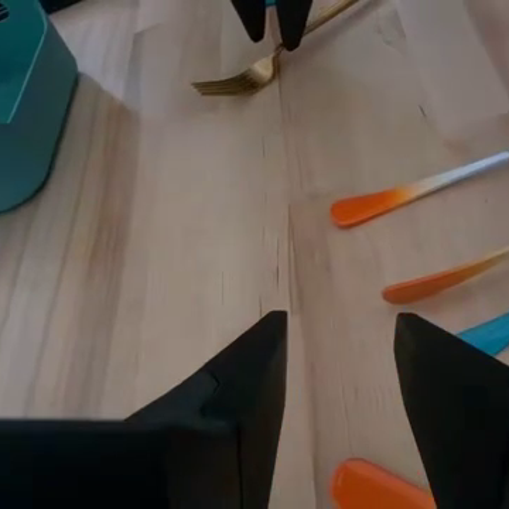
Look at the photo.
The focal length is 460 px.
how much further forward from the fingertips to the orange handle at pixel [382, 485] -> Approx. 4.1 cm.
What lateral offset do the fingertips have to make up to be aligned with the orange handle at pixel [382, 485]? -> 1.9 cm to the right or so.
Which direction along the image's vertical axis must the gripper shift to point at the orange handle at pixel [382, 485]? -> Down, in its own frame.
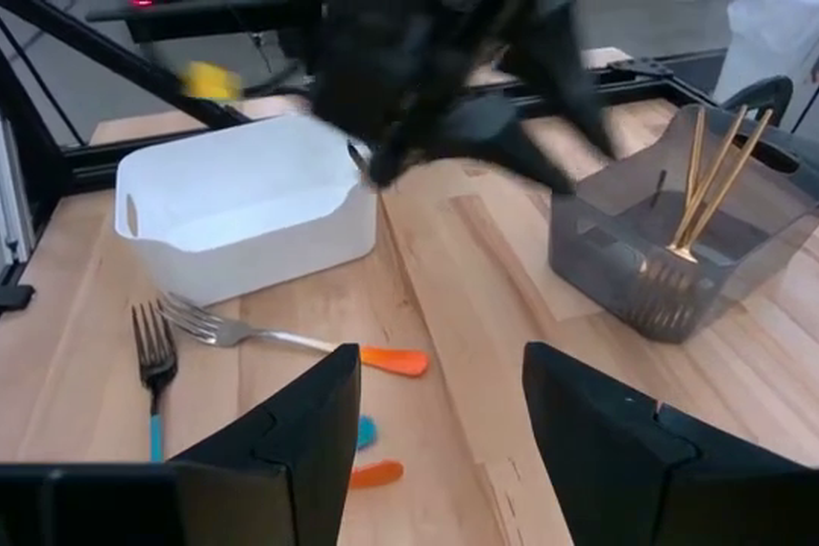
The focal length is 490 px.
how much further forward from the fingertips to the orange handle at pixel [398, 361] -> Approx. 20.0 cm.
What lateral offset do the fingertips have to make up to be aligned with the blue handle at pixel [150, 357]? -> 19.2 cm to the left or so.
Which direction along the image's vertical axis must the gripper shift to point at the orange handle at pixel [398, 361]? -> Down, in its own frame.
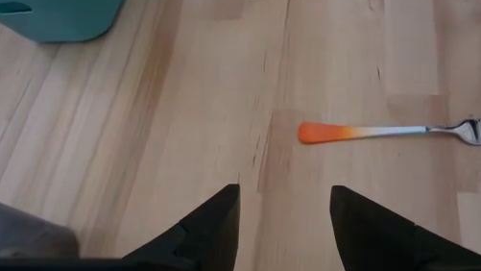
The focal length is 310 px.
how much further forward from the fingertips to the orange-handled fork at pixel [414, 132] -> Approx. 12.8 cm.
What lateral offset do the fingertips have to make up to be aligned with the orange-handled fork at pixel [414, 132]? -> 10.4 cm to the right or so.
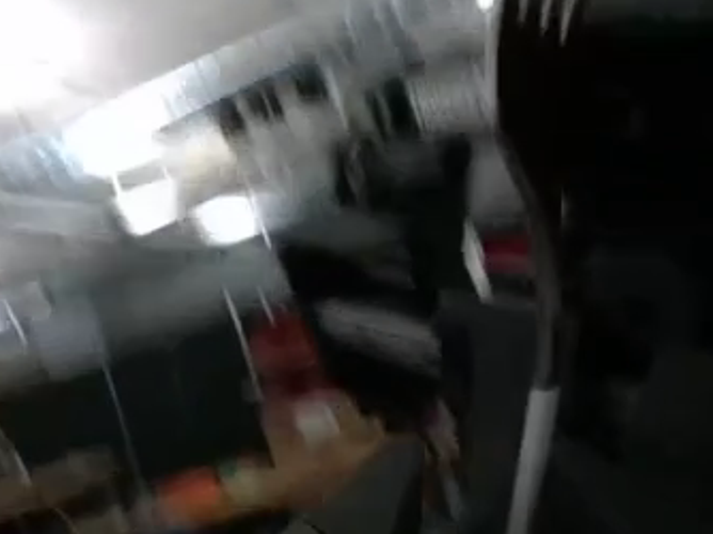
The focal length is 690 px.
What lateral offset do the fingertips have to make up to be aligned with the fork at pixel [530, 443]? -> 0.6 cm to the right or so.
